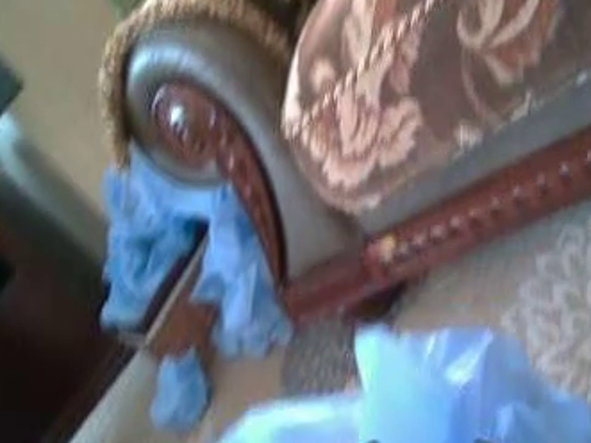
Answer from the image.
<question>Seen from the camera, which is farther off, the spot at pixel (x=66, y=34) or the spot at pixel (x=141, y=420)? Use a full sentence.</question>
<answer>Checking the spot at pixel (x=66, y=34) against the spot at pixel (x=141, y=420), the farther from the camera turns out to be the spot at pixel (x=66, y=34).</answer>
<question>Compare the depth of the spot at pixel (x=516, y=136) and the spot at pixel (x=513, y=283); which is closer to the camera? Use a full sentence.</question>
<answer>Of the spot at pixel (x=516, y=136) and the spot at pixel (x=513, y=283), the one in front from the camera's view is the spot at pixel (x=516, y=136).</answer>
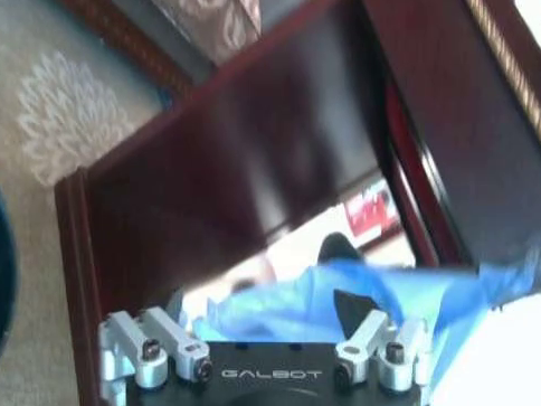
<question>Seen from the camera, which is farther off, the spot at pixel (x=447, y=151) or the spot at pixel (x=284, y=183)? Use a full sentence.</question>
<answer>Checking the spot at pixel (x=447, y=151) against the spot at pixel (x=284, y=183), the farther from the camera turns out to be the spot at pixel (x=284, y=183).</answer>
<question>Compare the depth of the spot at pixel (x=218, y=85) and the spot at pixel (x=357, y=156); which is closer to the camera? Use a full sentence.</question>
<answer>Of the spot at pixel (x=218, y=85) and the spot at pixel (x=357, y=156), the one in front from the camera's view is the spot at pixel (x=218, y=85).</answer>
